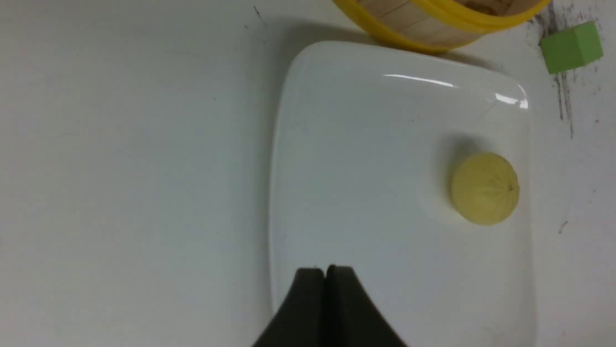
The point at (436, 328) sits 14.5 in from the camera.
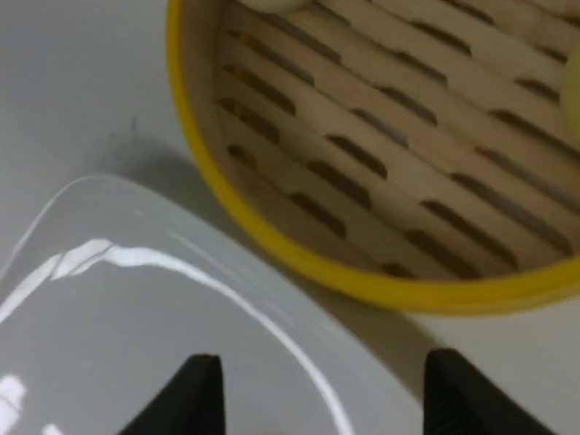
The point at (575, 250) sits 9.1 in from the camera.
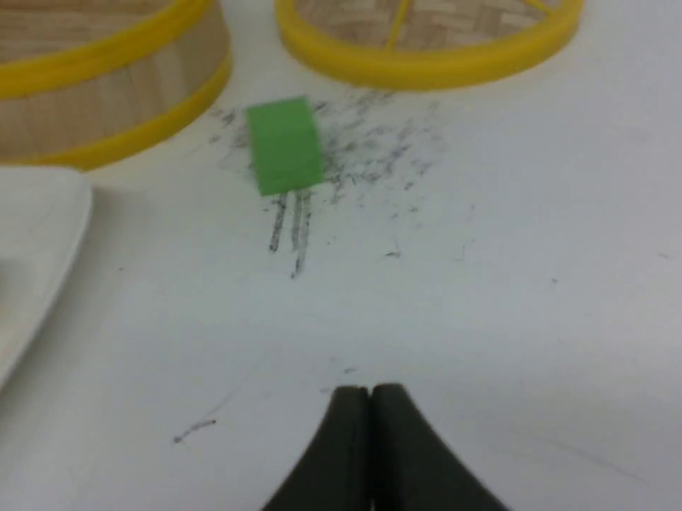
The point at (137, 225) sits 13.2 in from the camera.
